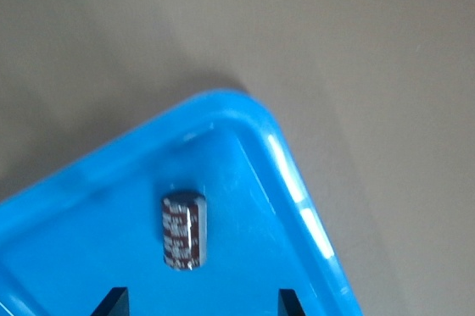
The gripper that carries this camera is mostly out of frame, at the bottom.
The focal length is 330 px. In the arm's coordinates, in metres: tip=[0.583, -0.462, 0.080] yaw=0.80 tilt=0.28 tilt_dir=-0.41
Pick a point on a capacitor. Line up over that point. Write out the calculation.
Capacitor: at (182, 231)
Spot straight below the gripper: (198, 254)
Gap right in the image ≈ -0.009 m
Gap up in the image ≈ 0.018 m
Image right, in the arm's axes = (cos(yaw), sin(yaw)) = (cos(0.80), sin(0.80)) = (0.697, 0.717)
Image up, in the arm's axes = (-sin(yaw), cos(yaw)) = (-0.717, 0.697)
Move = gap right × image right + gap up × image up = -0.009 × (0.697, 0.717) + 0.018 × (-0.717, 0.697) = (-0.019, 0.006) m
Goal = tip + move = (0.583, -0.462) + (-0.019, 0.006) = (0.564, -0.456) m
Distance to move = √((-0.019)² + 0.006²) = 0.01992 m
Lined up to begin with (within 0.02 m)? 0.01992 < 0.02, so yes
